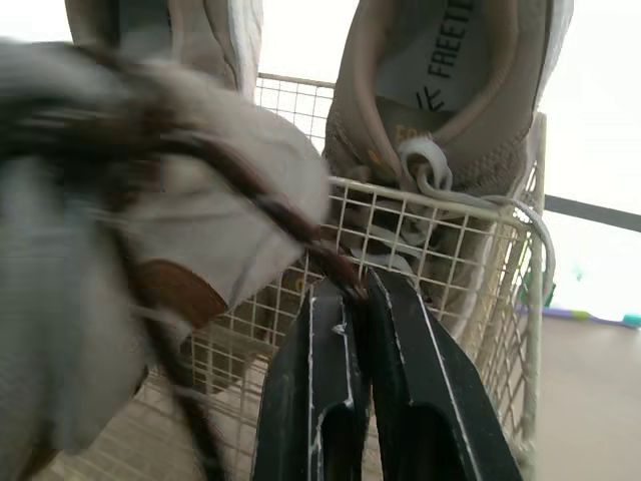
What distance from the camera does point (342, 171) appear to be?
0.194 meters

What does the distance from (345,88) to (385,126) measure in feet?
0.086

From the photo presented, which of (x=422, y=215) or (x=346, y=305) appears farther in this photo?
(x=422, y=215)

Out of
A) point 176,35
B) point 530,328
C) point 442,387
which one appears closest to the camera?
point 442,387

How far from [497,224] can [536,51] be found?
0.066 metres

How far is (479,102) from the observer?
0.151m

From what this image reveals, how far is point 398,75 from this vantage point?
165 millimetres

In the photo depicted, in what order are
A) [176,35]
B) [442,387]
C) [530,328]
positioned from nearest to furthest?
1. [442,387]
2. [530,328]
3. [176,35]

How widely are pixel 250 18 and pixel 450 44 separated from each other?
0.121 meters

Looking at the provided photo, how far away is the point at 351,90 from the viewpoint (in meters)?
0.173

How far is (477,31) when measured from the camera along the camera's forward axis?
0.148 m

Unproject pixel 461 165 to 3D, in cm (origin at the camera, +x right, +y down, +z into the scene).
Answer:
(5.7, -3.1, 15.8)

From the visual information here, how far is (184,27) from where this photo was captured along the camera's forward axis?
18.5 cm

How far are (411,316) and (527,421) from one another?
0.220ft

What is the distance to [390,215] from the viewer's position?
0.183 m

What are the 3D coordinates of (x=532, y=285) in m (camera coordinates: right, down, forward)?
(0.075, 0.015, 0.137)

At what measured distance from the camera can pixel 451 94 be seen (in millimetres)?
163

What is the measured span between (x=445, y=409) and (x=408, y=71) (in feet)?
0.476

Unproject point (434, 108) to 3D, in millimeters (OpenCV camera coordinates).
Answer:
(48, -57, 166)

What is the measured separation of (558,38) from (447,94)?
45 mm

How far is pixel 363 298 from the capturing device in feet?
0.257

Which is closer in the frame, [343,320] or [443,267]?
[343,320]

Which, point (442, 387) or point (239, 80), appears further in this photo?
point (239, 80)
